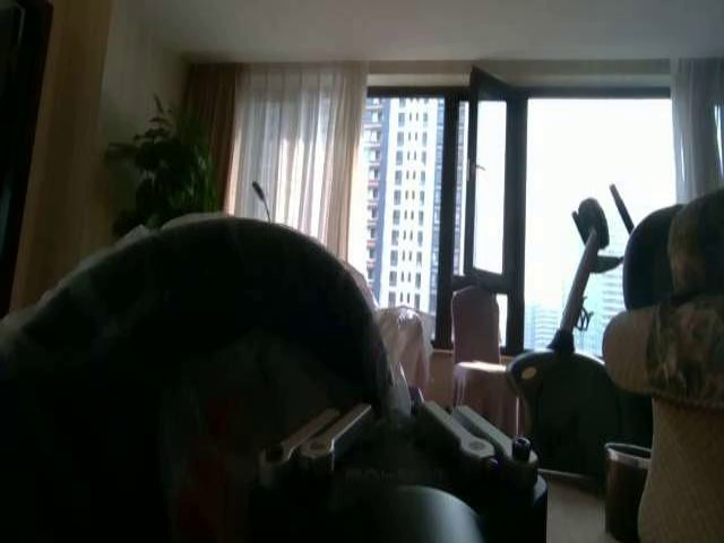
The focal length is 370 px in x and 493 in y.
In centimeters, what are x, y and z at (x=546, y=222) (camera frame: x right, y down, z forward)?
(163.8, -37.8, 327.9)

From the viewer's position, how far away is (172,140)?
2.653 meters

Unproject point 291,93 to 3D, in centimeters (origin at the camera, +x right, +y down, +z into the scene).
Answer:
(-70.1, -133.8, 353.6)

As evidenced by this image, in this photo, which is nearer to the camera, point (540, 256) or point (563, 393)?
point (563, 393)

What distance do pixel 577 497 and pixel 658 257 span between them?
3.399 feet

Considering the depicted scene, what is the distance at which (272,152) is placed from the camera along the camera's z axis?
349.0cm

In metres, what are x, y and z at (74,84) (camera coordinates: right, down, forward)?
(-2.076, -1.044, 2.624)

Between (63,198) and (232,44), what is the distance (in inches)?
65.26

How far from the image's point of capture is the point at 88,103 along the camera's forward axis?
2601 mm

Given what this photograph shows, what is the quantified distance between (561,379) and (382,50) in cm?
244.8

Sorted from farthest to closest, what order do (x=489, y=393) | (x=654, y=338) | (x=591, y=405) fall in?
(x=489, y=393) > (x=591, y=405) > (x=654, y=338)

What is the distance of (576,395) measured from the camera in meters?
2.150

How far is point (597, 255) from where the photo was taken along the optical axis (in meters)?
2.212

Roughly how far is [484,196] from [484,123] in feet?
1.603

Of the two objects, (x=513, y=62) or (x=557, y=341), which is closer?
(x=557, y=341)

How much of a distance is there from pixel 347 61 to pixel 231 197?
1.448 m

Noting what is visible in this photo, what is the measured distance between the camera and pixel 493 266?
10.767ft

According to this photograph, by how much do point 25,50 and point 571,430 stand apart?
160.94 inches

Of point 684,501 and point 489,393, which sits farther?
point 489,393

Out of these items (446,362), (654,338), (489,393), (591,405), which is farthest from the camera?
(446,362)

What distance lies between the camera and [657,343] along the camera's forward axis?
1.021 meters

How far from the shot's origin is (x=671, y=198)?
10.050 feet

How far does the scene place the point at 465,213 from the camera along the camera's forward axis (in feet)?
10.078
